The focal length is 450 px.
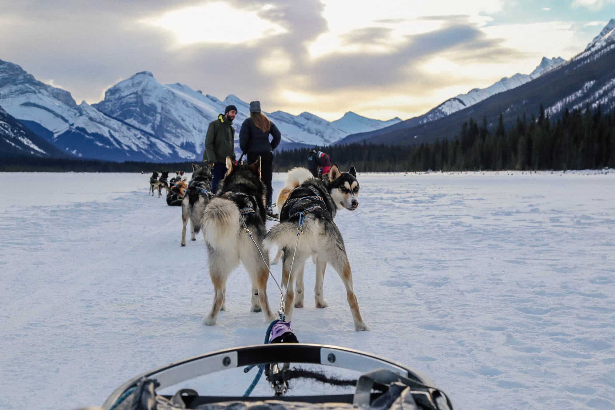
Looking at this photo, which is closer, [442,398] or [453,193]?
[442,398]

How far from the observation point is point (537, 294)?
17.0 ft

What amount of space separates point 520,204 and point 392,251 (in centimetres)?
1032

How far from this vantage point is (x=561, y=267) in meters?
6.55

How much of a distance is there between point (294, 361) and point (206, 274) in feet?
17.4

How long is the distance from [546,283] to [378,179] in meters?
48.8

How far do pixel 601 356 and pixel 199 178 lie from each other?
794cm

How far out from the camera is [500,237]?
9398 mm

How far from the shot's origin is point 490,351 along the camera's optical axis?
3607mm

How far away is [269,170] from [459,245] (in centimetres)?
425

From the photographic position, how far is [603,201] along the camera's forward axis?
1722cm

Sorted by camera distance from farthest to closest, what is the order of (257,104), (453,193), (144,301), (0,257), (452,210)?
(453,193), (452,210), (257,104), (0,257), (144,301)

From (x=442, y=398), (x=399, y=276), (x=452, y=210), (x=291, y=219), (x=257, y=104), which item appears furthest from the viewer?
(x=452, y=210)

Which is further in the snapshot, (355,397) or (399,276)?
(399,276)

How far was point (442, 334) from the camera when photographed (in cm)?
401

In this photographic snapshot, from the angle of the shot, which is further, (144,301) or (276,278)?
(276,278)

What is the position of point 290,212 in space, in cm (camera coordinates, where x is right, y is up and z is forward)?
(-17, -7, 448)

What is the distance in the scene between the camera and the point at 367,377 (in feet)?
4.30

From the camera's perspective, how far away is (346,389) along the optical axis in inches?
114

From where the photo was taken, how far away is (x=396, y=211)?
15133 mm

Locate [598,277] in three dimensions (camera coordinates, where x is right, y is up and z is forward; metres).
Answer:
(3.82, -0.96, 5.92)

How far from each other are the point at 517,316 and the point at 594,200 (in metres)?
16.0

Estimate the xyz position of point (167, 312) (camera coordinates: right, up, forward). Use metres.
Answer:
(-1.48, -1.13, 4.75)
